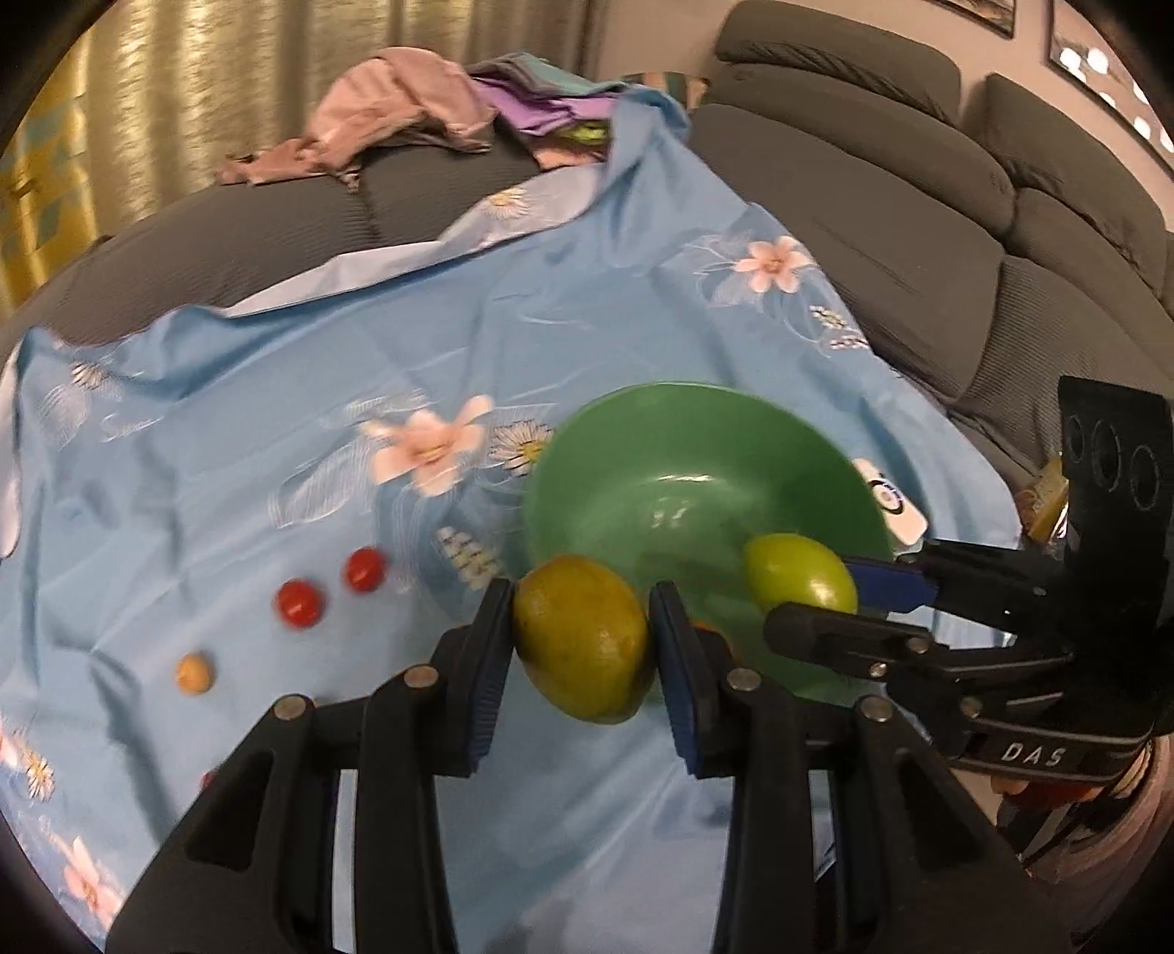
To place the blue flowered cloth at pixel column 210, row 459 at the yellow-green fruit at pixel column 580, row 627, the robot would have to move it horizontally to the right in the image.
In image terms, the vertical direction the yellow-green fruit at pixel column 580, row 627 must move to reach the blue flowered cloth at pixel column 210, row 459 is up.
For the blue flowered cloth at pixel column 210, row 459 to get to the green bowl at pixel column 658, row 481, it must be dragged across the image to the right.
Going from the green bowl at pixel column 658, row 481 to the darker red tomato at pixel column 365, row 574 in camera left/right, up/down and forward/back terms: 18.0 centimetres to the left, 5.5 centimetres down and 7.2 centimetres back.
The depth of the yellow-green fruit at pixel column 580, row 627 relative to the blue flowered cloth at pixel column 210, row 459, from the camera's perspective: closer.
